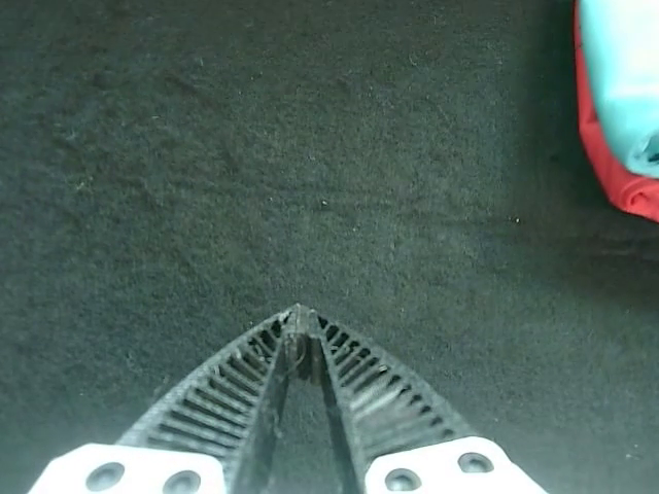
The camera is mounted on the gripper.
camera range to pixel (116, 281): 6.9in
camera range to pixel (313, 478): 5.9in
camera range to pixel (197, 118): 7.9in
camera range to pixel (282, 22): 8.7in
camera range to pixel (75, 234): 7.1in
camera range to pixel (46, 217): 7.2in
